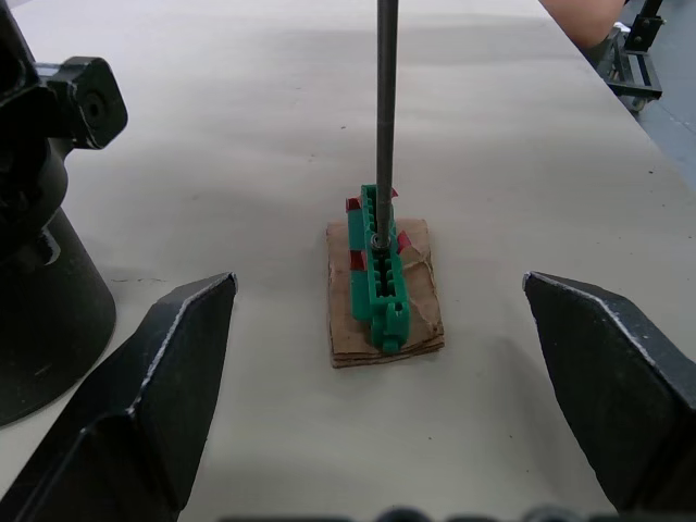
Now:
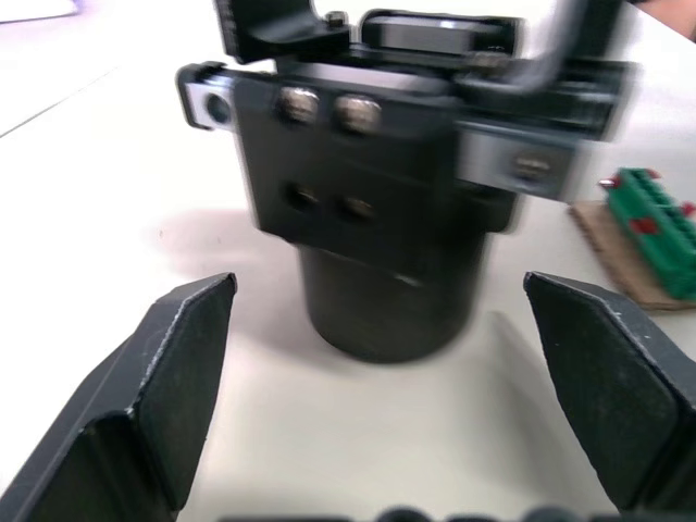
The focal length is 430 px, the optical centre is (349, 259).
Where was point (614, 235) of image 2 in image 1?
[339, 266]
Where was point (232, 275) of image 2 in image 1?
on the gripper
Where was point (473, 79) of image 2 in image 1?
out of view
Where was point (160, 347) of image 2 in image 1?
on the gripper
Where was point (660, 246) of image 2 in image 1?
[364, 285]
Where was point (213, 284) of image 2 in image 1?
on the gripper
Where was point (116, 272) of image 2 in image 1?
out of view
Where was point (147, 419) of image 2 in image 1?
on the gripper
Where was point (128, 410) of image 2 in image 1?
on the gripper
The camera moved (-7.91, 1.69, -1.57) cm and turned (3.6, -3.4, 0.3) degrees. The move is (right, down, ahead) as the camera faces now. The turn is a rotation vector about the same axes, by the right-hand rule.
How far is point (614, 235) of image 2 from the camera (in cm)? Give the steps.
Same point in image 1: (339, 266)
Lens distortion: small
With the camera's turn undone = (339, 266) rotated by (-3.6, 3.4, -0.3) degrees = (365, 293)
Parallax in x = 365 - 614 = -249 px
Pixels from centre = 365 - 349 = 16 px
Depth = (focal length * move right - pixels from centre * move ahead) / parallax = (430 * (-7.91) - 16 * (-1.57)) / (-249) = (-3401.3 - (-25.12)) / (-249) = -3376.18 / (-249) = 13.6 cm
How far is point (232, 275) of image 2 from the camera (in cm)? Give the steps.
Same point in image 1: it moves with the camera, so can't triangulate
Estimated depth ≈ 10.1 cm
